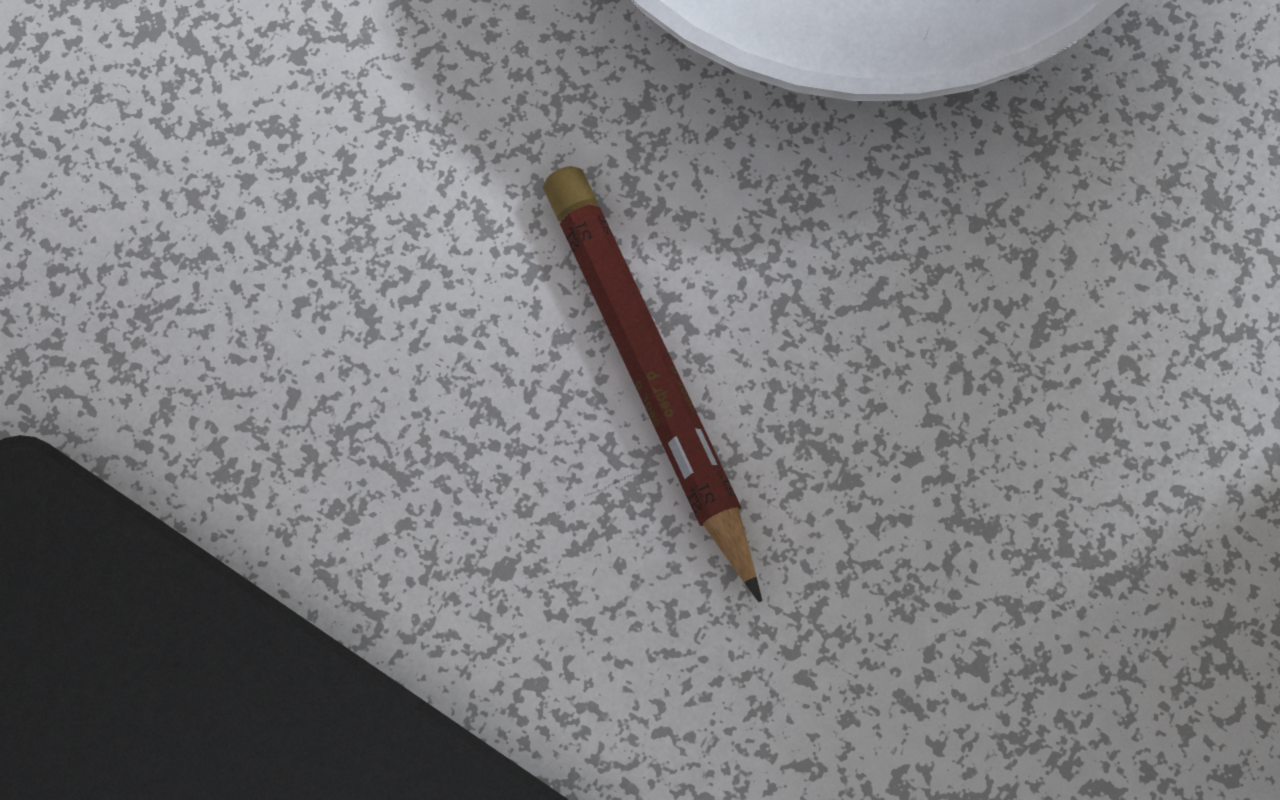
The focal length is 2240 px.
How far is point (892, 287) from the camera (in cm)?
40.1
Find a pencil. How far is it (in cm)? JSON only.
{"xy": [651, 367], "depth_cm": 38.9}
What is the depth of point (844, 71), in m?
0.40
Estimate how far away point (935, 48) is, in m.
0.41
